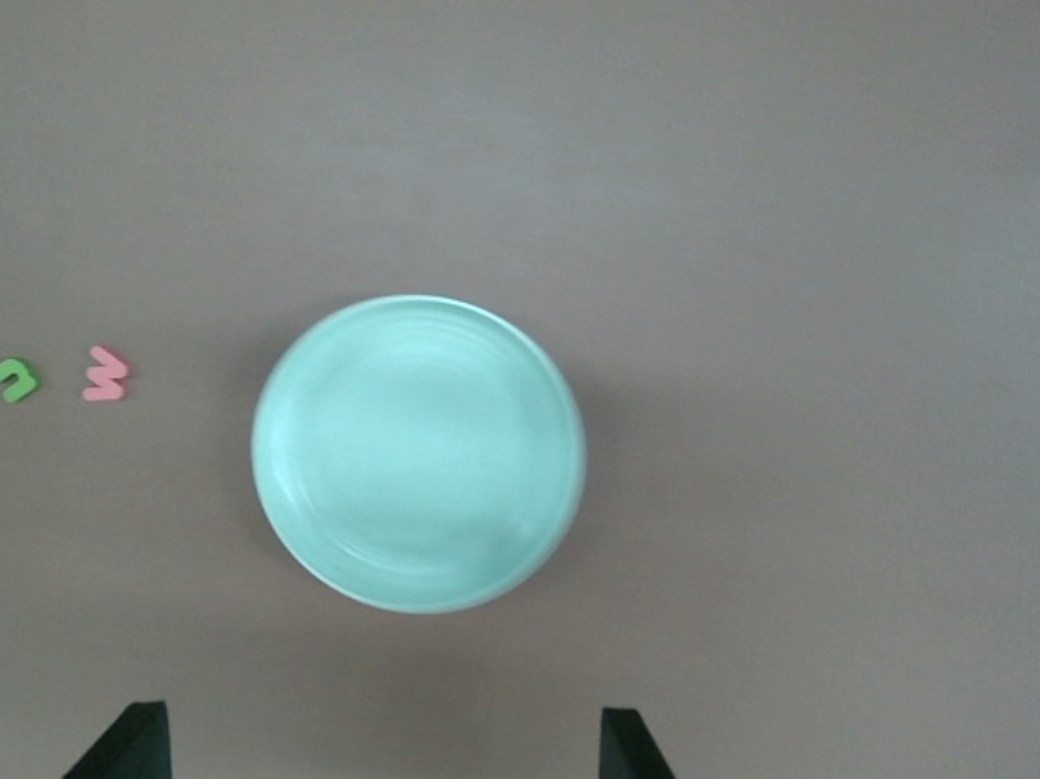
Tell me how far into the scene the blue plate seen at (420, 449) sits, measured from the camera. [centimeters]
46.9
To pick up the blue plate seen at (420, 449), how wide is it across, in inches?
8.0
